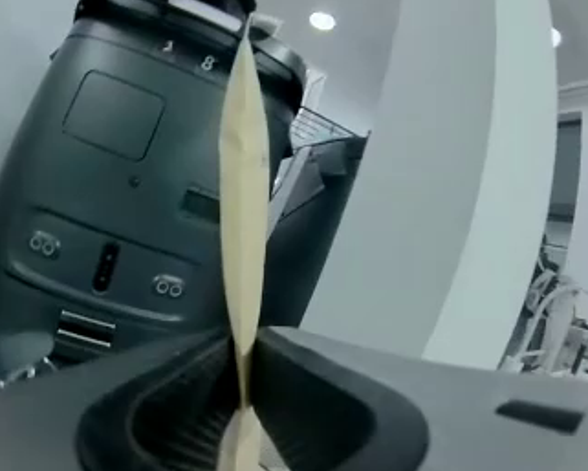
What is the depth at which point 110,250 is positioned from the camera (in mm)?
402

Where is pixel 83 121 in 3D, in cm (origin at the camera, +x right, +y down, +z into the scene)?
(-34.3, -18.2, 34.6)

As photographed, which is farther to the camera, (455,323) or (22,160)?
(22,160)

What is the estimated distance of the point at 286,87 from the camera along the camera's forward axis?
0.50m

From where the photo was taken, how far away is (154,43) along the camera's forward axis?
14.58 inches

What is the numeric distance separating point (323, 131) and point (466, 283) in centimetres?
606.8

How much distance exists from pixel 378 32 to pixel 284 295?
18.141 ft

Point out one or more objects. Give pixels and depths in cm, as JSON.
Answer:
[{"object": "dark grey machine", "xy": [118, 175], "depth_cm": 38.7}]

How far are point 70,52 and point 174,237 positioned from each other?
0.40 meters

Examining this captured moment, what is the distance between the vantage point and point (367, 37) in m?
4.55

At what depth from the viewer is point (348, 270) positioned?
432mm

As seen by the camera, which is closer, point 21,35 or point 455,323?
point 455,323

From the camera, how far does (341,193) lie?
750mm

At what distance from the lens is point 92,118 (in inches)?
13.85

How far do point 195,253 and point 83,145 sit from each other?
272 mm

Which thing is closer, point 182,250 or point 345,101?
point 182,250

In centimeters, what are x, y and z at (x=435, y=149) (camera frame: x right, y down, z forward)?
(18.6, -10.6, 33.8)

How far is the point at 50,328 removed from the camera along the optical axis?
36.7 cm
